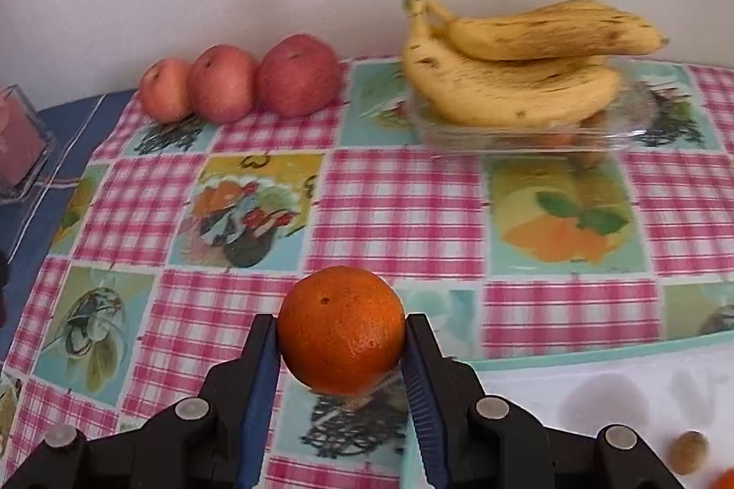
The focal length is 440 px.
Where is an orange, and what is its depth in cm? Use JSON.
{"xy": [339, 321], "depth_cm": 10.8}
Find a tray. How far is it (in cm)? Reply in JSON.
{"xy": [629, 115], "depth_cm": 25.7}
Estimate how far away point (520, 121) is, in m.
0.274
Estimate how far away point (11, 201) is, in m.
0.462
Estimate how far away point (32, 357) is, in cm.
32.1
